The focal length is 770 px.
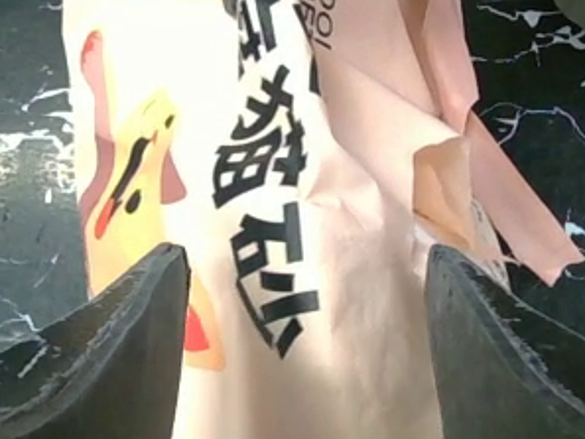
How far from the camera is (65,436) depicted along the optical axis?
7.7cm

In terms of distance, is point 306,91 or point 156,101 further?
point 156,101

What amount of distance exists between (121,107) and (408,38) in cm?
8.8

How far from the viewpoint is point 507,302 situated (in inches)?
4.44

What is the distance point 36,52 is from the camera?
13.53 inches

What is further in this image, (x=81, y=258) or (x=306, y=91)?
(x=81, y=258)

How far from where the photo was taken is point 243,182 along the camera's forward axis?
155 mm

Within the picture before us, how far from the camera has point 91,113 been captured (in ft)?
0.80

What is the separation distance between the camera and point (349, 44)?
191mm

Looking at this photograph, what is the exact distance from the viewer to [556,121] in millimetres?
324

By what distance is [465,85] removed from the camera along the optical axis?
23.2 centimetres

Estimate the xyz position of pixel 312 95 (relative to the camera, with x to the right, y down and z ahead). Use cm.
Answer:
(0.4, -2.5, 15.1)

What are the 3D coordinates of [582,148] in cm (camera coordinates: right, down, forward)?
(12.2, -3.0, 32.0)

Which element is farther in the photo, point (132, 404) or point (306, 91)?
point (306, 91)

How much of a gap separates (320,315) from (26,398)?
0.07 metres

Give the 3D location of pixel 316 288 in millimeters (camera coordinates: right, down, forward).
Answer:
(4, 12, 139)

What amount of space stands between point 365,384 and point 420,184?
0.165ft

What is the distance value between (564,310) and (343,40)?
0.551 feet

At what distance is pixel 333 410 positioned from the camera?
0.14 m

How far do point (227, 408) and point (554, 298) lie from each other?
186mm

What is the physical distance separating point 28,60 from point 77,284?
0.346 ft

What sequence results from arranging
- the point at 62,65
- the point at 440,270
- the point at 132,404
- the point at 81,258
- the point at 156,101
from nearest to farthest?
the point at 132,404
the point at 440,270
the point at 156,101
the point at 81,258
the point at 62,65

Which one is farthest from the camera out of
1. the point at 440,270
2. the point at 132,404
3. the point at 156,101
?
the point at 156,101
